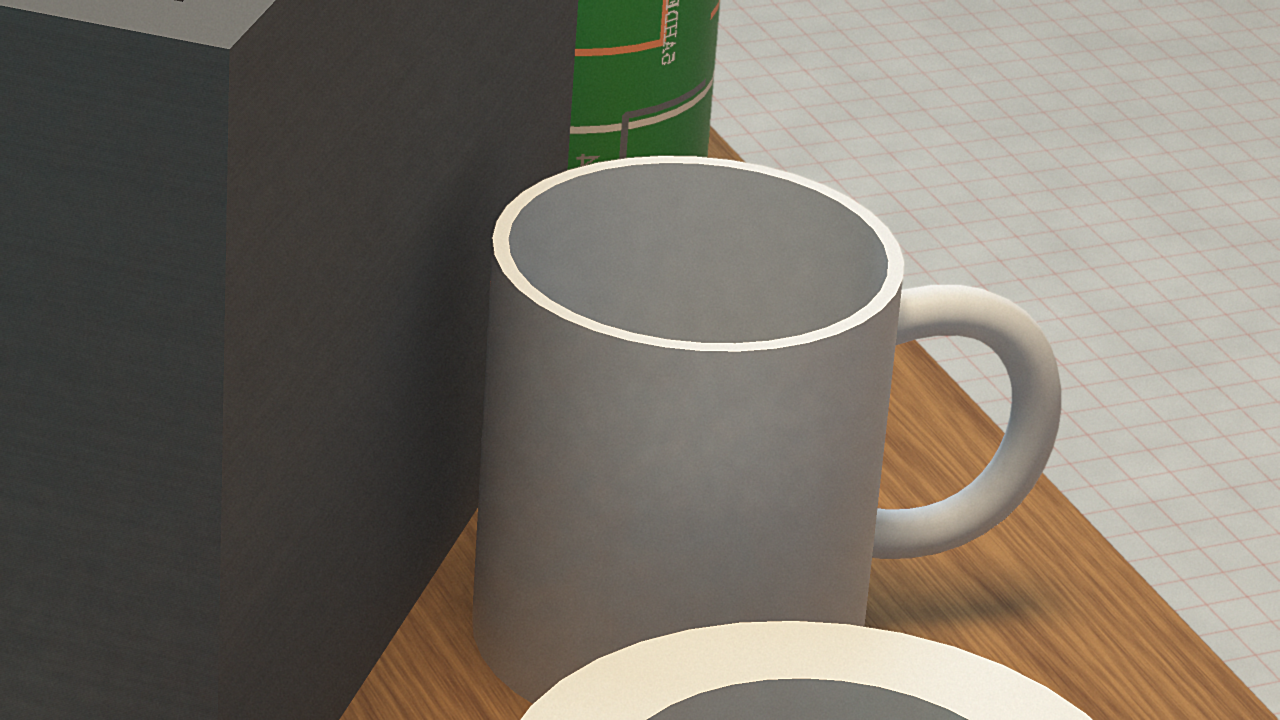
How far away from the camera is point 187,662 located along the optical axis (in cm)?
70.5

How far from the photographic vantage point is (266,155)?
26.53 inches

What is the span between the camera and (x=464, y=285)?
0.809m

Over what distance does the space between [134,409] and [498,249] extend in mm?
109

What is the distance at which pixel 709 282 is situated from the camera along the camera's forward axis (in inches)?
32.29

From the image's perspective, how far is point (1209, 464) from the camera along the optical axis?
2.395 m

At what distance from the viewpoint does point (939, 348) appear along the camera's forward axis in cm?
249.5

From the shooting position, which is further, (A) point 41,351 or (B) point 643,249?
(B) point 643,249

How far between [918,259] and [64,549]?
6.285 feet

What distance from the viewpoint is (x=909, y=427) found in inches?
35.23

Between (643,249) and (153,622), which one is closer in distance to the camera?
(153,622)

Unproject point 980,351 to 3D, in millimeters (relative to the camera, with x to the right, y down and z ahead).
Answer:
(208, -5, 2496)

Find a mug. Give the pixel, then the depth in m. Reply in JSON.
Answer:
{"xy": [709, 436], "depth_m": 0.751}

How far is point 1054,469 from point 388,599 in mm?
1604

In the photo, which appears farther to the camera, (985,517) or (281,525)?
(985,517)

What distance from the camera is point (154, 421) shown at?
2.242 ft

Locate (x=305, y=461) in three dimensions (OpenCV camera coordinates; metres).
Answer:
(-0.060, 0.018, 0.729)

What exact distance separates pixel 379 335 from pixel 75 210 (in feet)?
0.335
